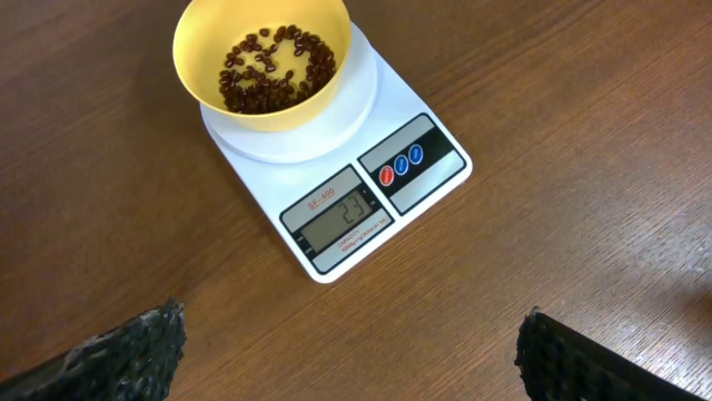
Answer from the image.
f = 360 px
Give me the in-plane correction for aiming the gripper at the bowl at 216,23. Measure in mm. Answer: That's 104 millimeters left and 73 millimeters up.
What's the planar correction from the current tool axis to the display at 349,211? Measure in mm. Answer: Go 5 millimeters left and 54 millimeters down.
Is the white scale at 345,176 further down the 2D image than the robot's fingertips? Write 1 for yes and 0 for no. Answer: 0.
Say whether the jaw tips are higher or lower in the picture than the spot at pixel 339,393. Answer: In the picture, the jaw tips appear higher than the spot at pixel 339,393.
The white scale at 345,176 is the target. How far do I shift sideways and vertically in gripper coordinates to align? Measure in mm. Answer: Move 8 millimeters left and 32 millimeters down.
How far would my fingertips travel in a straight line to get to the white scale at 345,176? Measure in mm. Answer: Around 188 millimeters, I'd say.
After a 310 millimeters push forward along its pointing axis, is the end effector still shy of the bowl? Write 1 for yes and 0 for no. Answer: 0
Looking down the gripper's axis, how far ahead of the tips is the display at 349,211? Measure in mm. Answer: Around 170 millimeters forward.
